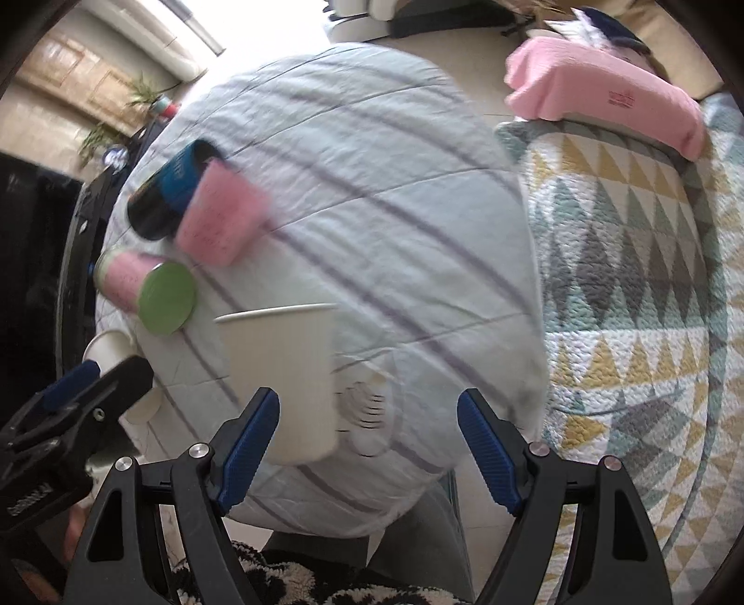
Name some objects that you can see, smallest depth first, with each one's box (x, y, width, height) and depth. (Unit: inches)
1. white paper cup: [215, 304, 123, 161], 5.7 in
2. pink cup: [175, 160, 93, 106], 6.9 in
3. pink canister with green lid: [93, 248, 103, 87], 7.6 in
4. dark blue canister: [127, 139, 96, 102], 7.9 in

